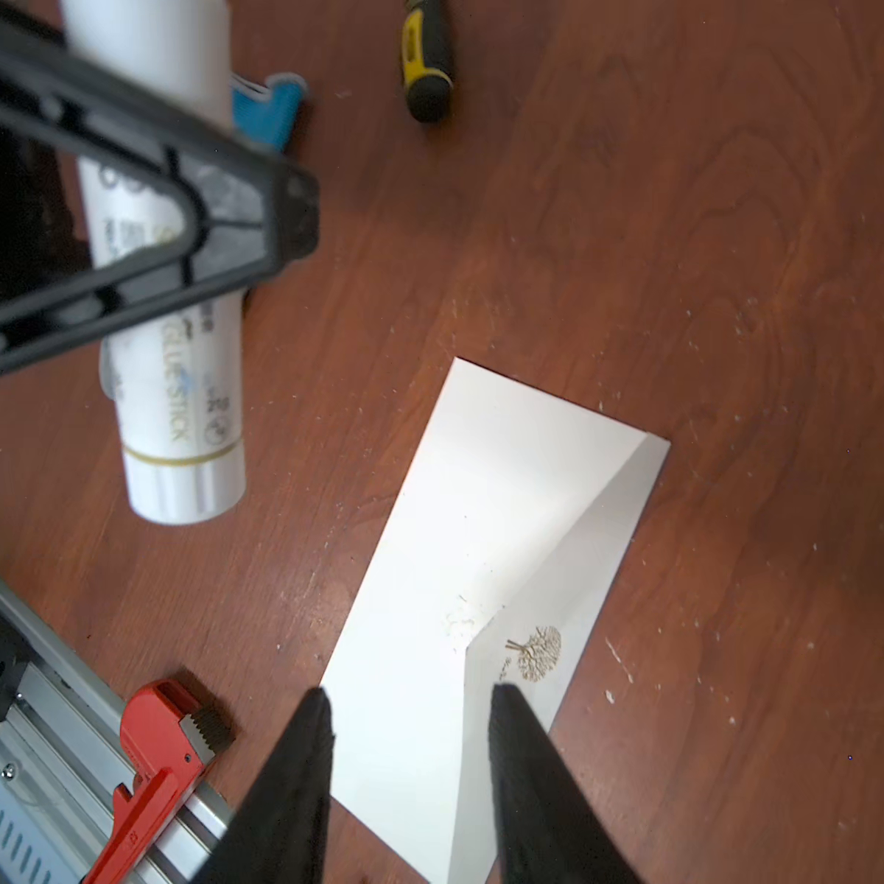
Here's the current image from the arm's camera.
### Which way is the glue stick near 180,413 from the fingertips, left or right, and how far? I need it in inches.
1.7 in left.

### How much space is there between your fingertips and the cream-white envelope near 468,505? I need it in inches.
~6.3 in.

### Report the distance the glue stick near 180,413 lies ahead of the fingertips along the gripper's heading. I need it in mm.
~27 mm.

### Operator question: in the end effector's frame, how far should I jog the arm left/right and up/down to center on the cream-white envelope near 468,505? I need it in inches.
1.2 in right, 2.3 in down.

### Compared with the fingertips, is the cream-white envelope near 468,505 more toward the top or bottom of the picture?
Top.

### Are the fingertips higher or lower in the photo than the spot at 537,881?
Higher.

